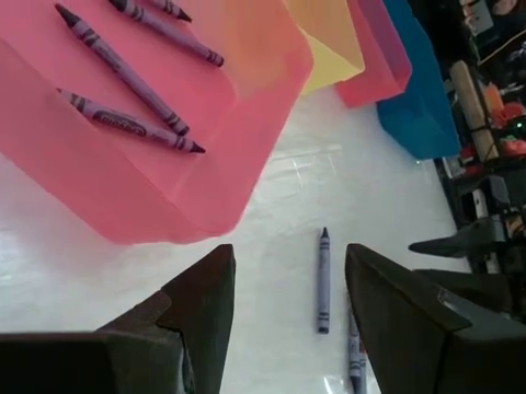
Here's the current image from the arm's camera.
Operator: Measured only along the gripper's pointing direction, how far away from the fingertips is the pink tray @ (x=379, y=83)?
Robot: 38.4 centimeters
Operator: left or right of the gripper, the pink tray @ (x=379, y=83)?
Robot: right
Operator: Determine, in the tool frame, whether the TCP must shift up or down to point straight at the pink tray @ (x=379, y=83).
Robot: up
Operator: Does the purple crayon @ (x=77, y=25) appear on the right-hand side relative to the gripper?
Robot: no
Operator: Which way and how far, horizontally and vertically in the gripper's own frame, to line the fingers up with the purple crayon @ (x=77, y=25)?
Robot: 11.5 centimeters left; 8.0 centimeters up
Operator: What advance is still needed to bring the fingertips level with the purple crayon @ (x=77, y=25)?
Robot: 12.8 centimeters
